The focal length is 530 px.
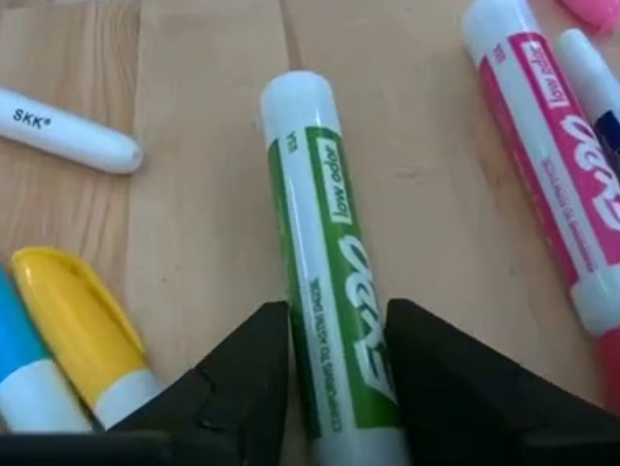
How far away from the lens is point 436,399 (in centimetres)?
7.2

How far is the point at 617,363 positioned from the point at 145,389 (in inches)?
2.93

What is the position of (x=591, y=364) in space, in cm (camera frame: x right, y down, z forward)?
(4.7, 2.2, 9.0)

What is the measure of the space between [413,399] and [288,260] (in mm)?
30

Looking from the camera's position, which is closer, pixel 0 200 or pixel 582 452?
pixel 582 452

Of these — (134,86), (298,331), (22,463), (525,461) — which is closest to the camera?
(22,463)

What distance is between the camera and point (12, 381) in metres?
0.080

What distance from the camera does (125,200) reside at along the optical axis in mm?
101

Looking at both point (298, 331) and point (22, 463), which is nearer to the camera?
point (22, 463)

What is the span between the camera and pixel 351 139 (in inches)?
4.25

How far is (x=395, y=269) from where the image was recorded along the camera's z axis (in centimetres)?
9.6

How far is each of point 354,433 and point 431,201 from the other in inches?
1.82

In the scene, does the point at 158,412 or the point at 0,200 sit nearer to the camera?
the point at 158,412

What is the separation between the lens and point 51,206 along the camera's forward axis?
0.328 ft

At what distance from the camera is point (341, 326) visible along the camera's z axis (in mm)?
82

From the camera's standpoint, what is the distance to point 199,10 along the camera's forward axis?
12.2 cm

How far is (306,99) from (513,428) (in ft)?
0.213

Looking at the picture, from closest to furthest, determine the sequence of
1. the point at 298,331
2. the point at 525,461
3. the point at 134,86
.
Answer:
the point at 525,461 → the point at 298,331 → the point at 134,86

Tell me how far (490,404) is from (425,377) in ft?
0.044

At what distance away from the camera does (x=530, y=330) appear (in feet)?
0.302

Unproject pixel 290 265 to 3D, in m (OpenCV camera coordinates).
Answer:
(-0.003, 0.005, 0.089)

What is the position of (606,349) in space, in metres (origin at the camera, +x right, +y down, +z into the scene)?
(0.048, 0.019, 0.087)
